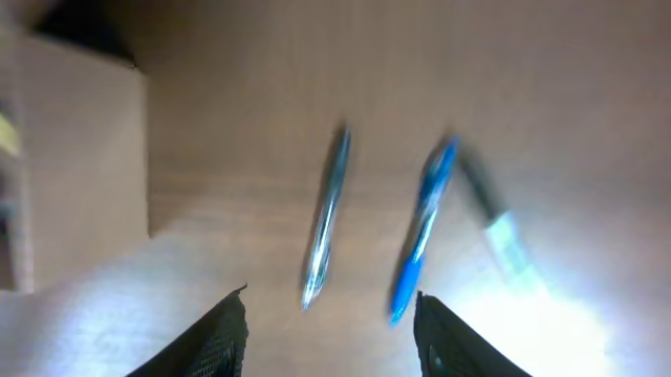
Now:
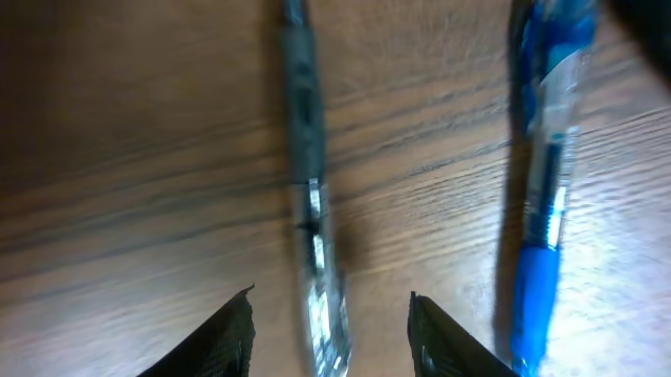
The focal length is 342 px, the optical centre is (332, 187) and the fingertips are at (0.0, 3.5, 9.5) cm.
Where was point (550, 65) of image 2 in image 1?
[433, 190]
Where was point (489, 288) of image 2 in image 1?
[388, 276]
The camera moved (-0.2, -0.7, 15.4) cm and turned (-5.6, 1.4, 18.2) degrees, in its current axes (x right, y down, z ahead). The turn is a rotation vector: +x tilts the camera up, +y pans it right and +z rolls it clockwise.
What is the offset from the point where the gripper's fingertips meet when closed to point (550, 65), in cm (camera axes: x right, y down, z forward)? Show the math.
Match in image 1: (433, 190)
Lens distortion: small
Corrected for the turn = (433, 190) rotated by (5.6, -1.4, -18.2) degrees = (416, 127)
Disparity in x = 416 - 550 = -134 px
Pixels from centre = 416 - 332 = 84 px
Depth = (focal length * move right - pixels from centre * move ahead) / disparity = (342 * (-0.2) - 84 * 15.4) / (-134) = (-68.4 - 1293.6) / (-134) = -1362 / (-134) = 10.2 cm
Right of the camera ~ 6.7 cm
Down from the camera ~ -3.7 cm
From the fingertips = (right, down, depth) - fingertips = (6.7, -3.7, 10.2) - (0.0, 3.5, 9.5) = (6.7, -7.2, 0.7) cm
Between the fingers? no
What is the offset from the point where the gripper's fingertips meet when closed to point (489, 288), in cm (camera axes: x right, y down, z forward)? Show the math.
Match in image 1: (388, 276)
Lens distortion: small
Corrected for the turn = (388, 276) rotated by (5.6, -1.4, -18.2) degrees = (398, 221)
Disparity in x = 398 - 489 = -91 px
Pixels from centre = 398 - 332 = 66 px
Depth = (focal length * move right - pixels from centre * move ahead) / disparity = (342 * (-0.2) - 66 * 15.4) / (-91) = (-68.4 - 1016.4) / (-91) = -1084.8 / (-91) = 11.9 cm
Right of the camera = (x - centre x) * depth / focal length = (489 - 332) * 11.9 / 342 = 5.5 cm
Down from the camera = (y - centre y) * depth / focal length = (288 - 187) * 11.9 / 342 = 3.5 cm
From the fingertips = (right, down, depth) - fingertips = (5.5, 3.5, 11.9) - (0.0, 3.5, 9.5) = (5.5, 0.0, 2.4) cm
Between the fingers? no
